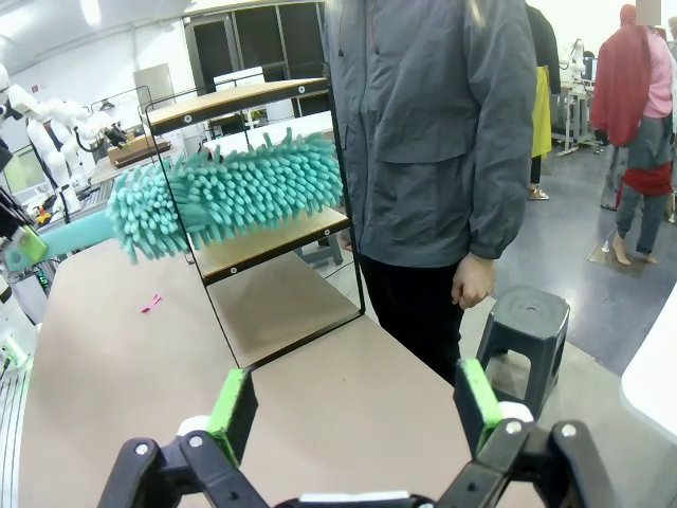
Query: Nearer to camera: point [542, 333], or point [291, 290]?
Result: point [291, 290]
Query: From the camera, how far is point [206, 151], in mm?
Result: 398 millimetres
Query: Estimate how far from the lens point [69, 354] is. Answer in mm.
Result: 577 millimetres
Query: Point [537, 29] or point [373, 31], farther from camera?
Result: point [537, 29]
